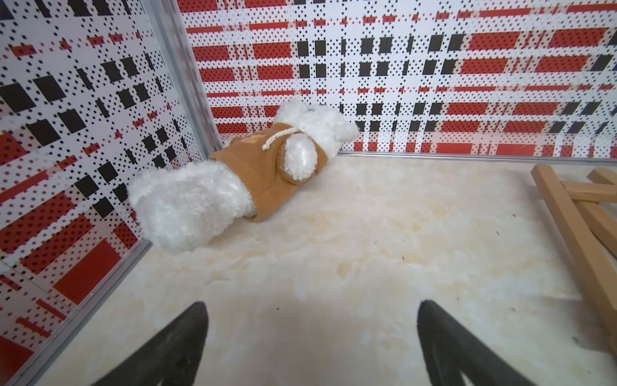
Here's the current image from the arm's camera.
Euclidean distance, fingertips → the brown hoodie in inches? Digits only.
7.3
